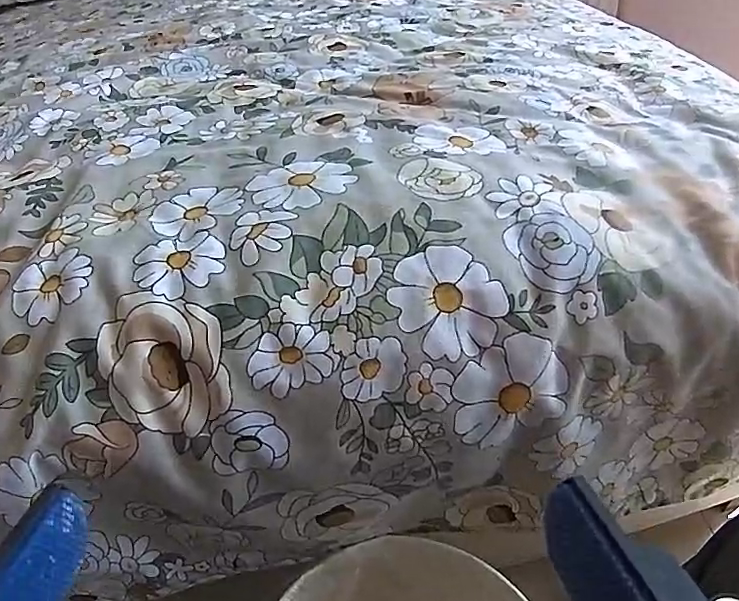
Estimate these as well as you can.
When you look at this picture and think about how far things are from the camera, which would you say is nearer, the spot at pixel [674, 121] or the spot at pixel [39, 485]?
[A] the spot at pixel [39, 485] [B] the spot at pixel [674, 121]
A
Quick one: depth of the spot at pixel [376, 464]?
[A] 70.5cm [B] 126.9cm [C] 39.1cm
C
Find the distance between the spot at pixel [103, 46] and the camera.
[A] 14.5cm [B] 27.0cm [C] 94.3cm [D] 50.5cm
C
What's the distance to the spot at pixel [198, 535] from the camera position?
[A] 70.9cm [B] 42.8cm
B
What is the distance between the camera and the spot at pixel [667, 312]?
[A] 39.7cm [B] 24.1cm
A
